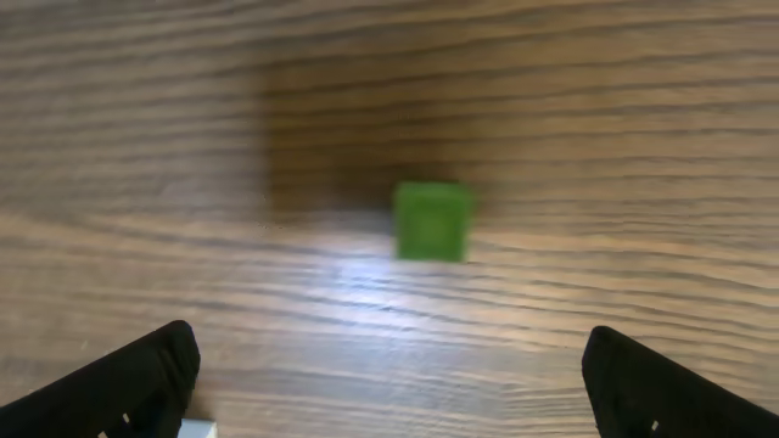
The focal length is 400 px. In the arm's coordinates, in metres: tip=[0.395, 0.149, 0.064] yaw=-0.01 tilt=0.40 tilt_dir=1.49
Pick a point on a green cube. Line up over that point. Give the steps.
Green cube: pixel (432, 222)
Going straight down, the gripper lands at: (399, 253)
Offset right in the image: about 0.014 m
Offset up in the image: about 0.019 m
Image right, in the arm's axes = (cos(yaw), sin(yaw)) = (cos(-0.01), sin(-0.01)) = (1.000, -0.010)
Image up, in the arm's axes = (-sin(yaw), cos(yaw)) = (0.010, 1.000)
Move = offset right * image right + offset up * image up = 0.014 * (1.000, -0.010) + 0.019 * (0.010, 1.000) = (0.014, 0.019) m
Target = tip + move = (0.395, 0.149) + (0.014, 0.019) = (0.409, 0.168) m
Length of the move = sqrt(0.014^2 + 0.019^2) = 0.024 m
Lined up already (within 0.02 m)? 0.024 >= 0.02, so no
